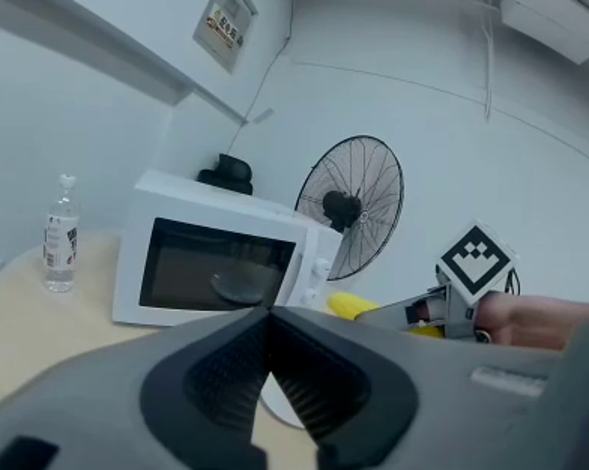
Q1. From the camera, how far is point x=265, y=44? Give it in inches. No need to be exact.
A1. 55 inches

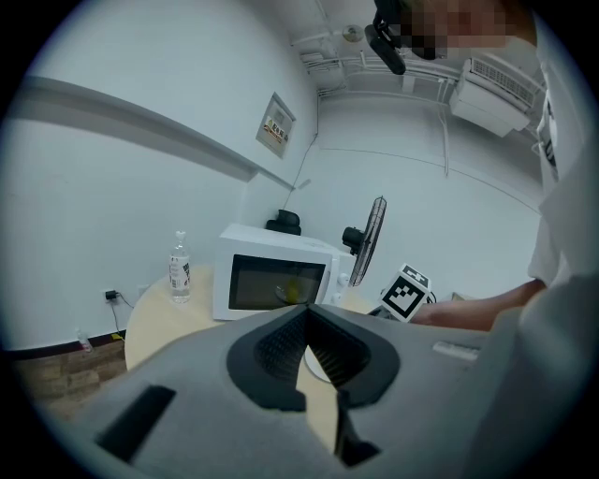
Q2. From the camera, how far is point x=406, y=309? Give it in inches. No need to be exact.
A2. 7 inches

